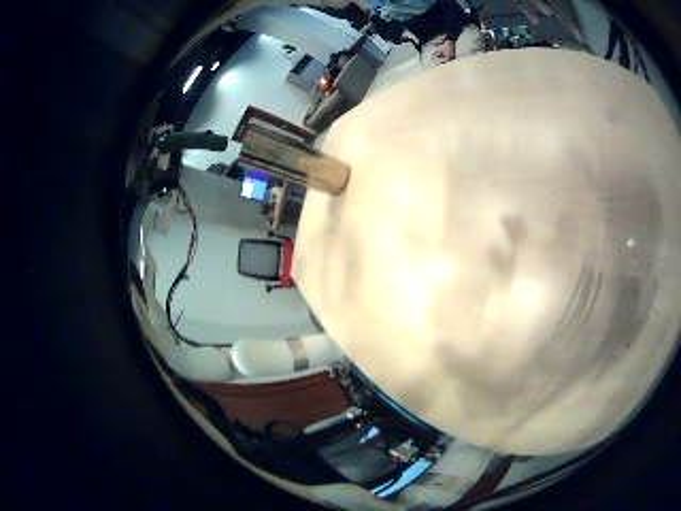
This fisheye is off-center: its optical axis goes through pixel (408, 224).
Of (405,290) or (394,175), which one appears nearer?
(405,290)

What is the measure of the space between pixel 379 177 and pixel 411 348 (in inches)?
12.76

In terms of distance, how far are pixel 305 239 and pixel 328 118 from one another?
3.282m

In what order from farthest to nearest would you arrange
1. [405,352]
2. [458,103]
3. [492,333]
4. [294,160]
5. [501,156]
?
[294,160] → [458,103] → [405,352] → [501,156] → [492,333]

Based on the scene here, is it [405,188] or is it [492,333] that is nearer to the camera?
[492,333]

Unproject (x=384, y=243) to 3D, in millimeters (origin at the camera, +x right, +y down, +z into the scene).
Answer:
(-45, 34, 286)

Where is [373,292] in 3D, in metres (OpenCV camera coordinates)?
(-0.066, 0.126, 0.280)

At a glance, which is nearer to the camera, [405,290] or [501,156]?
[501,156]

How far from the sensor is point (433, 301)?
0.209 metres

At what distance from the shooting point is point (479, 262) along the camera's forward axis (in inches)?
7.21

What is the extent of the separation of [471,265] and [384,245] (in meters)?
0.157

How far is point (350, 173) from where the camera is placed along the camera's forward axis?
415 millimetres

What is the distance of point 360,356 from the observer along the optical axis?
0.272 meters

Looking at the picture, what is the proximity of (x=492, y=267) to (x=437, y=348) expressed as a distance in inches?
5.44

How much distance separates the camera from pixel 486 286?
0.173 metres

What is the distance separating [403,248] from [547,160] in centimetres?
24.2

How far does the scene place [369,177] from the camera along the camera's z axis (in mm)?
355

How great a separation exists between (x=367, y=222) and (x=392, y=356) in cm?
26.2

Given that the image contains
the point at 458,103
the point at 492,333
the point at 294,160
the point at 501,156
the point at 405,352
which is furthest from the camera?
the point at 294,160

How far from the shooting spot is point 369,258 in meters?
0.303

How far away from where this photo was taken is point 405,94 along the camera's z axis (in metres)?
0.348

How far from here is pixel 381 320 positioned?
0.842ft

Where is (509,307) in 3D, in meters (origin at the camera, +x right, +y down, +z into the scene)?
(0.115, 0.094, 0.151)
